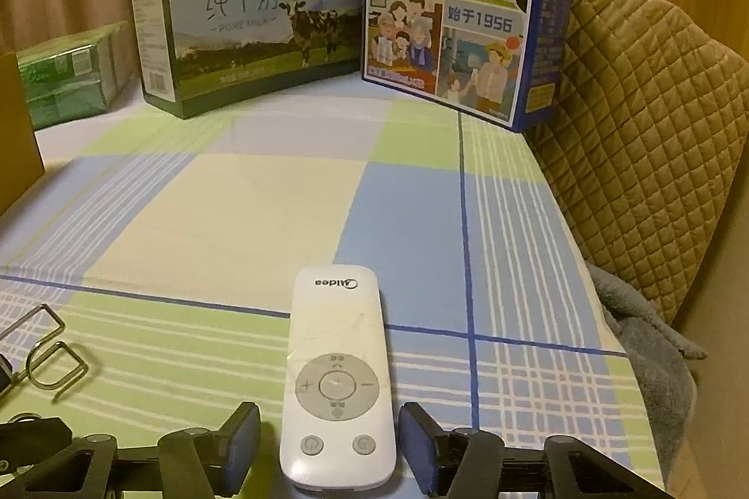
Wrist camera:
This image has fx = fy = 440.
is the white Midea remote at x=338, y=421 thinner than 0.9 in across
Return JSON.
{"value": false}
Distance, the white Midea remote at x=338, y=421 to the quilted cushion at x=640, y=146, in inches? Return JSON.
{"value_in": 22.5}
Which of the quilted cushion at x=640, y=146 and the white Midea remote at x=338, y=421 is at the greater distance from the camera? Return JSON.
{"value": "quilted cushion"}
